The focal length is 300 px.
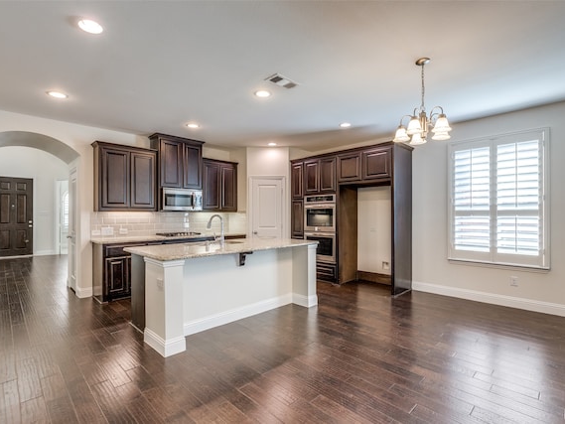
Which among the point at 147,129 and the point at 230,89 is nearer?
the point at 230,89

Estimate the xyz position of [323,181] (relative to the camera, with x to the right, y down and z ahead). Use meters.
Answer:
(0.78, -0.58, 5.62)

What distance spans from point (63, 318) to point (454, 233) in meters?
5.56

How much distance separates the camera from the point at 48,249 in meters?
9.51

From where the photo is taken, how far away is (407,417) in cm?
190

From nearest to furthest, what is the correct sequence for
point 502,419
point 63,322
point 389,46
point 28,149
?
point 502,419 < point 389,46 < point 63,322 < point 28,149

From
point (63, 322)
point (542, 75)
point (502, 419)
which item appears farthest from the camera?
point (63, 322)

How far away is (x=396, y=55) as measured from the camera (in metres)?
2.59

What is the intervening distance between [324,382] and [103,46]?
3234mm

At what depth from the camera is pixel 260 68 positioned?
287 centimetres

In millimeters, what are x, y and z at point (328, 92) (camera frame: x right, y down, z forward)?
(535, -1386, 3458)

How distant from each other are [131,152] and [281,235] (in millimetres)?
3156

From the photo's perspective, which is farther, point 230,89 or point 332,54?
point 230,89

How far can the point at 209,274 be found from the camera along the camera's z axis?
3422 mm

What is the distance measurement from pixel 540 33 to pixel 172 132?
490 cm

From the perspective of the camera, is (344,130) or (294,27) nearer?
(294,27)

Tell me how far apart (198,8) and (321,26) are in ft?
2.87

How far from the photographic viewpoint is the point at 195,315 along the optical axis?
331 cm

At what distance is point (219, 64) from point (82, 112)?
101 inches

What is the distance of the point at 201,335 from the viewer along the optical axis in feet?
10.6

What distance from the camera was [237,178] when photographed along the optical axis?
6.59 meters

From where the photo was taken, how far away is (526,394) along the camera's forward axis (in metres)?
2.12

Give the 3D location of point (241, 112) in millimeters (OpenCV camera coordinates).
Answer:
(-564, -1387, 4190)
